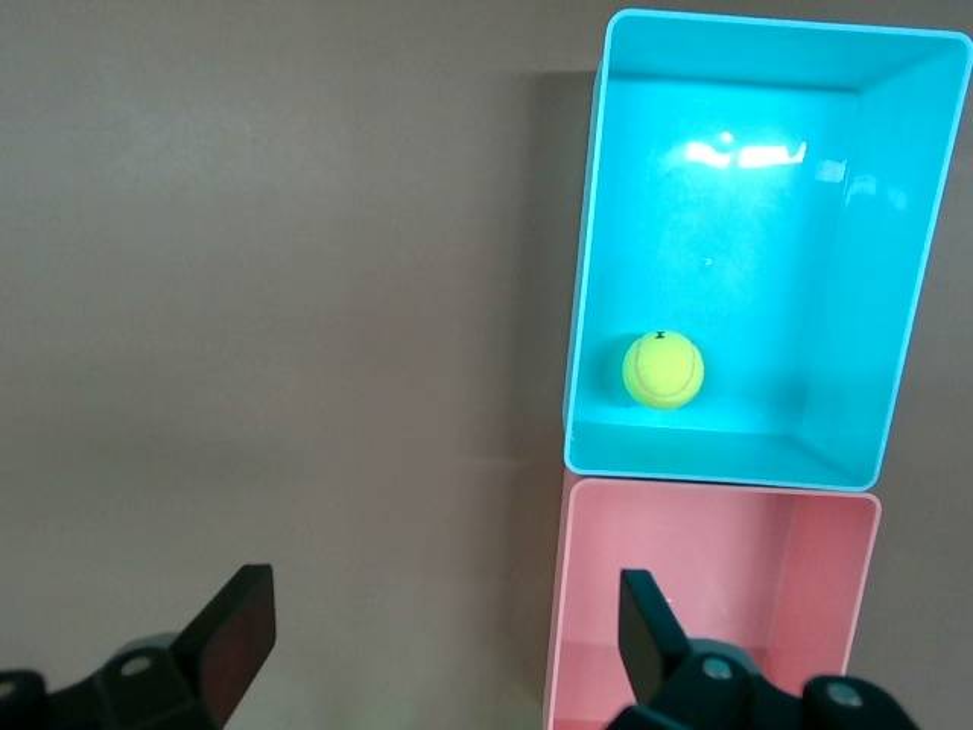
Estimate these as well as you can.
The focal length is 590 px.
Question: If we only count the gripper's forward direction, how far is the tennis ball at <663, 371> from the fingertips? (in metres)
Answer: About 0.306m

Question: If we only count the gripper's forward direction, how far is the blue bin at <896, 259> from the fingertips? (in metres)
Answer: About 0.280m

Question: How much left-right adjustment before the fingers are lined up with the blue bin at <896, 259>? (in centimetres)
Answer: 31.5cm right

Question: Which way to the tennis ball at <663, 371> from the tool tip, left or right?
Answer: Right

